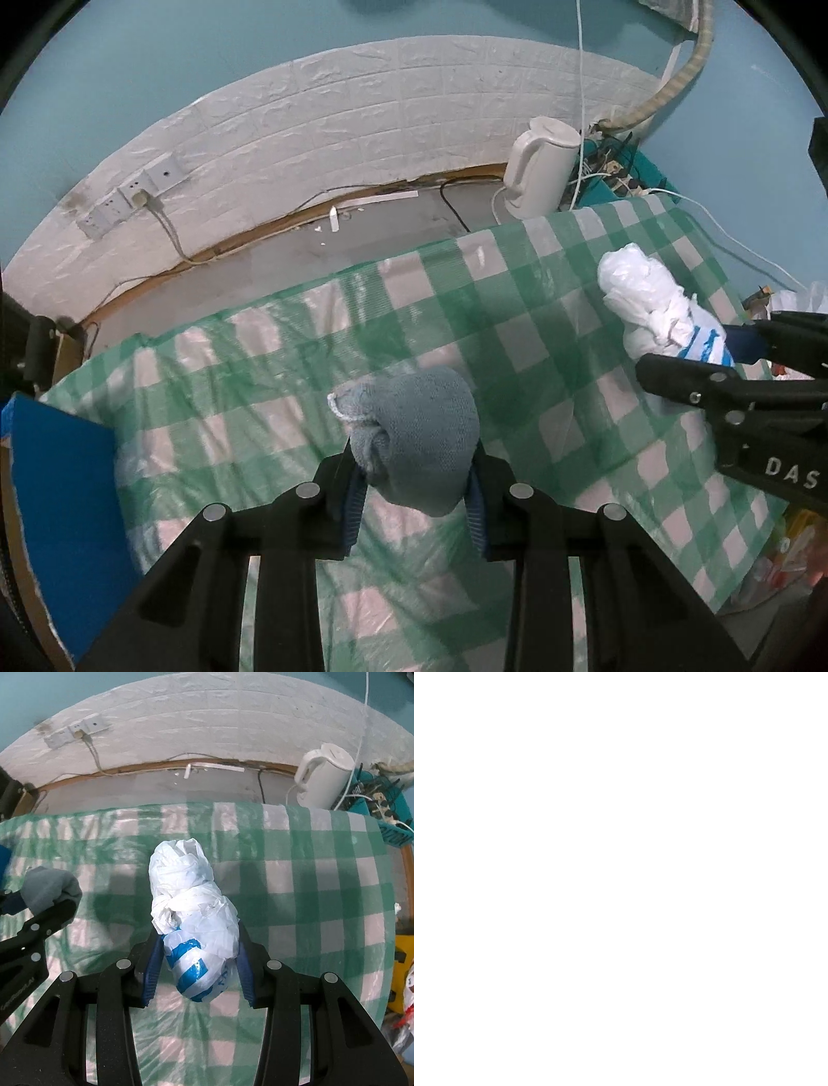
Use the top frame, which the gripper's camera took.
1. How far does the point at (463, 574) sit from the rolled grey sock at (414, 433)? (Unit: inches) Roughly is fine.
roughly 5 inches
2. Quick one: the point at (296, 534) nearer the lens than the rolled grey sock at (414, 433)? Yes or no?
yes
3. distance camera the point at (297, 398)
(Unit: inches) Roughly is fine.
roughly 8 inches
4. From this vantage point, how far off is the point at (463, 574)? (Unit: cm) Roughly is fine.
roughly 16 centimeters
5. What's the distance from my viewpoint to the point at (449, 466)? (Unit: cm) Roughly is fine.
roughly 9 centimeters
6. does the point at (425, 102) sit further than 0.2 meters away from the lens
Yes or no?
yes
